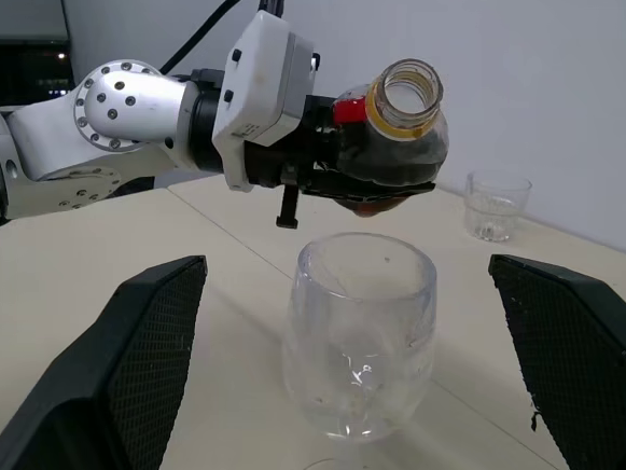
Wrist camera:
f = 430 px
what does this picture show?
A white and black robot arm holds a tilted bottle of dark contents near an empty clear glass on a pale table, with another glass by the wall and black gripper fingers in the foreground.
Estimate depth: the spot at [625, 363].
6.3 centimeters
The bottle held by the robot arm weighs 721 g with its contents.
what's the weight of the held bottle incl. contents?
721 g
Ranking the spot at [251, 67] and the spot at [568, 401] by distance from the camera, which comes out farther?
The spot at [251, 67]
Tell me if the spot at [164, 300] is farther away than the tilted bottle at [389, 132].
No
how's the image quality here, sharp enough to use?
Yes, it's evenly lit and reasonably clear, though a bit soft.
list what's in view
A robot arm with a gripper, a bottle, two clear glasses, a pale tabletop, a plain wall and two black gripper fingers.
